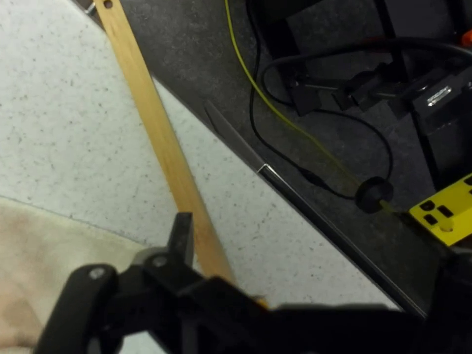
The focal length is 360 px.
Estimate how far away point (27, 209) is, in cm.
22.0
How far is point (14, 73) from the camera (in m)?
0.200
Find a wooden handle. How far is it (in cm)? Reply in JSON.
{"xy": [209, 251], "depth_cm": 23.5}
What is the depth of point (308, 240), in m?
0.244
